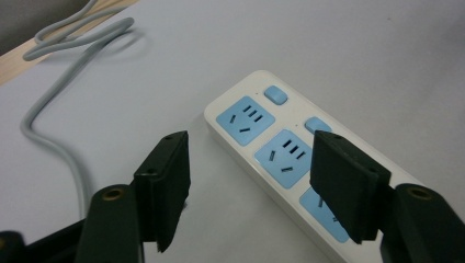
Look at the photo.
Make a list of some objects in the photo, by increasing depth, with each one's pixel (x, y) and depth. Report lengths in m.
- white power strip: [268, 126]; 0.179 m
- gray cable: [101, 38]; 0.285 m

